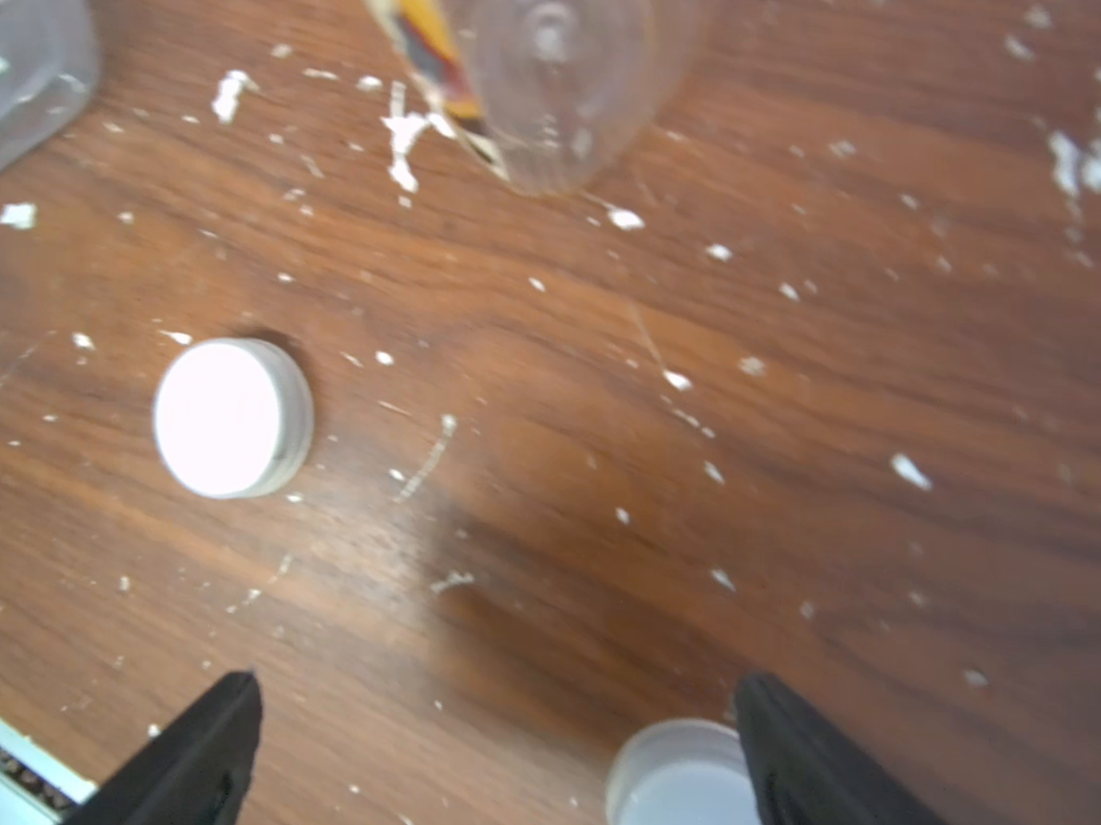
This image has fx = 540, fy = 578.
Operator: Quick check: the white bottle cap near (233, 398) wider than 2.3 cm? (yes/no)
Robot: yes
